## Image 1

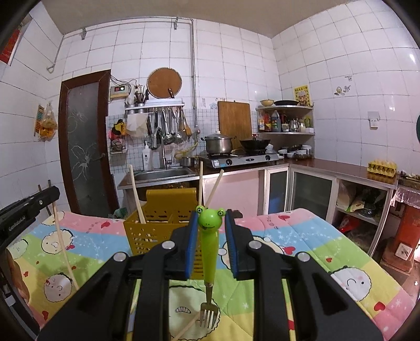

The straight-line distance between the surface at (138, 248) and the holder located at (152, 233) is 54 mm.
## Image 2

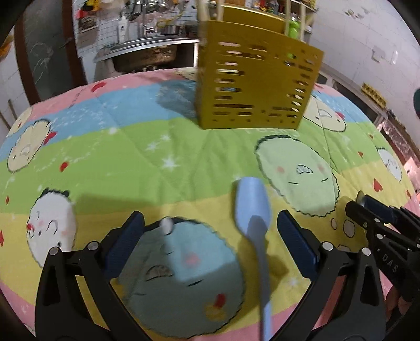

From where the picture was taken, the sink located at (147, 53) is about 738 mm away.
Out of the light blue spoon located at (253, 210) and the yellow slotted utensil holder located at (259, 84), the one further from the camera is the yellow slotted utensil holder.
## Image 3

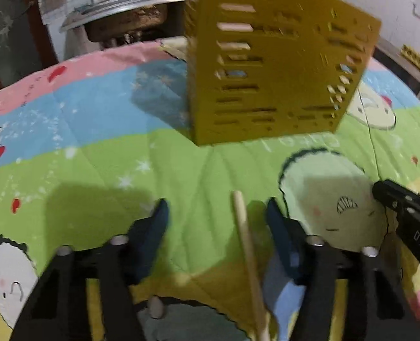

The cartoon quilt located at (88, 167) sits 142 mm from the camera.
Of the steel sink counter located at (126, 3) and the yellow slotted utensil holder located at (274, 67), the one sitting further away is the steel sink counter.
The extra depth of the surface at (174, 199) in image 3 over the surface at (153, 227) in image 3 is 44 mm.
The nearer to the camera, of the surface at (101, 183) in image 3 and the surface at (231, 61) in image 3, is the surface at (231, 61) in image 3.
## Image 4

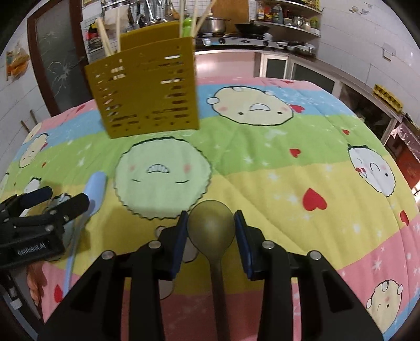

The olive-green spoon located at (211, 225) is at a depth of 110 mm.
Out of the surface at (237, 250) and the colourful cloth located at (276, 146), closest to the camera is the surface at (237, 250).
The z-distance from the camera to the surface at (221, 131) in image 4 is 213 mm.
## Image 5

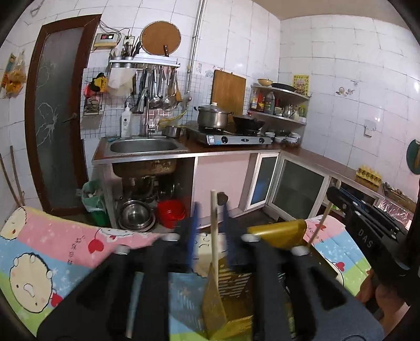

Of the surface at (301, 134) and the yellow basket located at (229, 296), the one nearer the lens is the yellow basket located at (229, 296).
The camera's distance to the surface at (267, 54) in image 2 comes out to 133 mm.
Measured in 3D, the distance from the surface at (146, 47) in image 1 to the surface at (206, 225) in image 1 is 2010 mm.
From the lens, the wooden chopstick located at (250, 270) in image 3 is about 109 mm away.
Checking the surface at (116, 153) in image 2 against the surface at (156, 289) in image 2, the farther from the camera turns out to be the surface at (116, 153) in image 2.
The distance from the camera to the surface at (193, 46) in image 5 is 1205 mm.
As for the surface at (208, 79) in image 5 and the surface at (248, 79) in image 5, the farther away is the surface at (248, 79) in image 5.
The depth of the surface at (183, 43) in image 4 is 138 mm.
